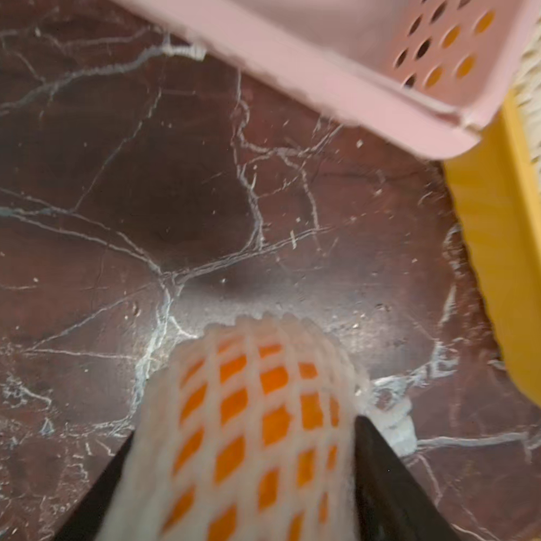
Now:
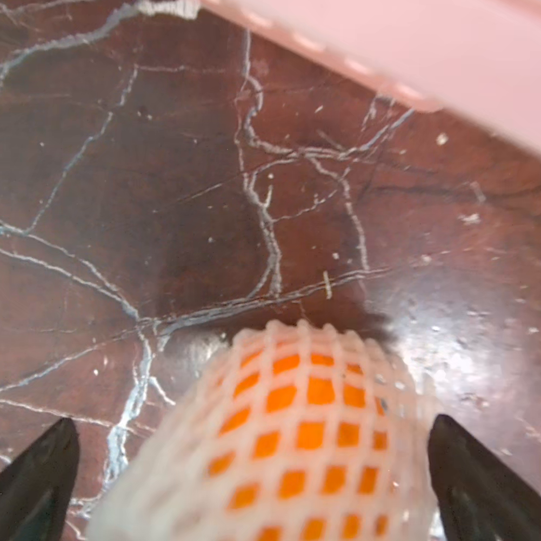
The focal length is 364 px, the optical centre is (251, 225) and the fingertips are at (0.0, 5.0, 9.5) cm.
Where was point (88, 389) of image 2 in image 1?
[120, 331]
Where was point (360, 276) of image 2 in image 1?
[313, 233]
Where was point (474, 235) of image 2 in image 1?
[380, 203]
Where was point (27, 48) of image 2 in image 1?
[74, 73]
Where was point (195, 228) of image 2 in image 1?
[203, 205]
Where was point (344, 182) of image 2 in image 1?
[302, 171]
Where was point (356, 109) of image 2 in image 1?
[309, 124]
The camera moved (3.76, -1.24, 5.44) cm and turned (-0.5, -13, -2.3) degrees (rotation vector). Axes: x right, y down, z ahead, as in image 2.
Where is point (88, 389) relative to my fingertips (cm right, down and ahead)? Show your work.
Match in image 1: (120, 331)
Lens distortion: small
With the camera's turn undone = (120, 331) rotated by (0.5, 13, 2.3) degrees = (204, 319)
Shift in x = 204 − 88 = 116 px
Pixels from centre = 204 − 251 = -47 px
Depth = (focal length × move right − pixels from centre × move ahead) ÷ shift = (364 × 3.76 − (-47) × 5.44) ÷ 116 = (1368.64 − (-255.68)) ÷ 116 = 1624.32 ÷ 116 = 14.0 cm
Right of the camera ≈ -6.3 cm
Down from the camera ≈ 5.9 cm
Offset = (right, down, depth) − fingertips = (-6.3, 5.9, 14.0) − (0.0, 5.0, 9.5) = (-6.3, 0.9, 4.5) cm
Between the fingers? no
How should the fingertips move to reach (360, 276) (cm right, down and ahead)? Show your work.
Match in image 1: (313, 233)
Lens distortion: small
With the camera's turn undone = (313, 233) rotated by (0.5, 13, 2.3) degrees = (403, 235)
Shift in x = 403 − 360 = 43 px
Pixels from centre = 403 − 251 = 152 px
Depth = (focal length × move right − pixels from centre × move ahead) ÷ shift = (364 × 3.76 − 152 × 5.44) ÷ 43 = (1368.64 − 826.88) ÷ 43 = 541.76 ÷ 43 = 12.6 cm
Right of the camera = (x − centre x) × depth ÷ focal length = (360 − 251) × 12.6 ÷ 364 = 3.8 cm
Down from the camera = (y − centre y) × depth ÷ focal length = (276 − 225) × 12.6 ÷ 364 = 1.8 cm
Offset = (right, down, depth) − fingertips = (3.8, 1.8, 12.6) − (0.0, 5.0, 9.5) = (3.8, -3.2, 3.1) cm
Between the fingers? no
